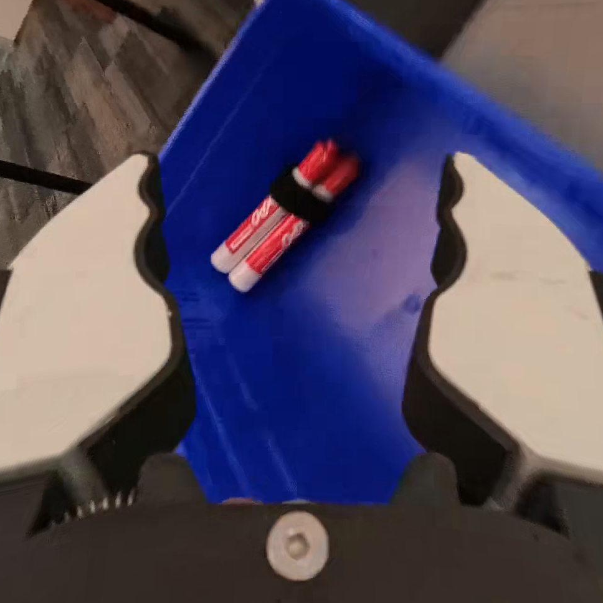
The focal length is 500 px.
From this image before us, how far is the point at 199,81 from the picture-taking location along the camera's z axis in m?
1.692

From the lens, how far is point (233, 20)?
5.223 feet

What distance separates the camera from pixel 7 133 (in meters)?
3.031

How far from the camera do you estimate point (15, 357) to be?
74 mm

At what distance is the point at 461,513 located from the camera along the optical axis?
0.184 ft

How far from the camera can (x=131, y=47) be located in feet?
6.786

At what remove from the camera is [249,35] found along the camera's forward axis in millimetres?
260

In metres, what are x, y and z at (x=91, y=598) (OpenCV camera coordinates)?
(-0.019, 0.025, 0.051)

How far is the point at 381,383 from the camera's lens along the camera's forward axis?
30.4 cm

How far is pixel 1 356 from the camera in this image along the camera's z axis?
75 millimetres
